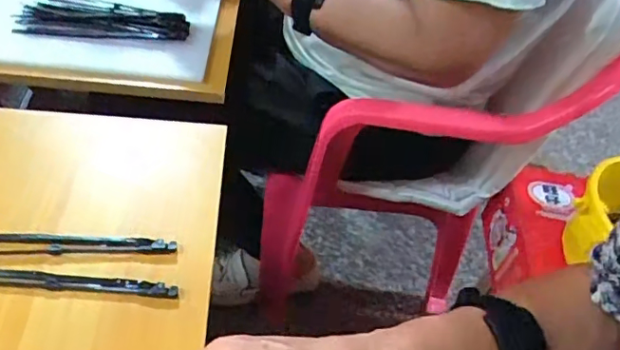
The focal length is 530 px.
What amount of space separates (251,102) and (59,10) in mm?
247

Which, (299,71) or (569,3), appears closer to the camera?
(569,3)

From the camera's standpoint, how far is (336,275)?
100.4 cm

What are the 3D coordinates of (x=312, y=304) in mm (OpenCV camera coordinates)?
(4, 227, 942)

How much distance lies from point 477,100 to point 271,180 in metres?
0.28

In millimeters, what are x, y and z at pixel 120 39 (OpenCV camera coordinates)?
(-210, -150, 572)

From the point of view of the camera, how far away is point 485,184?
0.69 meters

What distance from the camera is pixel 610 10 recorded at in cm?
53.9

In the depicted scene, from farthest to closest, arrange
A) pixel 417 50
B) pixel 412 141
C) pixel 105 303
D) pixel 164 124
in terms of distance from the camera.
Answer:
pixel 412 141 > pixel 417 50 > pixel 164 124 > pixel 105 303

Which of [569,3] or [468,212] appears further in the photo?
[468,212]

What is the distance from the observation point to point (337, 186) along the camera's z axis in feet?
2.33

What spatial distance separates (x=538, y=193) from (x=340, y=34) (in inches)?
13.06

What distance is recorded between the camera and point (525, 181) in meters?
0.69

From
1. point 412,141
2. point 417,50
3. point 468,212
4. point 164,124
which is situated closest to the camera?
point 164,124

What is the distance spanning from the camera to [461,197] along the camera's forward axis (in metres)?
0.71

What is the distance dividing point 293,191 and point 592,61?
0.38 m

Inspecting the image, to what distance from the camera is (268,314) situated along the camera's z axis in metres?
0.93

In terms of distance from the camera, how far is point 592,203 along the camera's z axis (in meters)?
0.56

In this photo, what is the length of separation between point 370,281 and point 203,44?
58.6 cm

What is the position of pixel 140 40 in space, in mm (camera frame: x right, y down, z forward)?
(-188, -149, 577)

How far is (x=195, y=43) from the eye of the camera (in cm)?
59.5

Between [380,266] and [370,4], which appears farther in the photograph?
[380,266]

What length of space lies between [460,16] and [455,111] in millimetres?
120
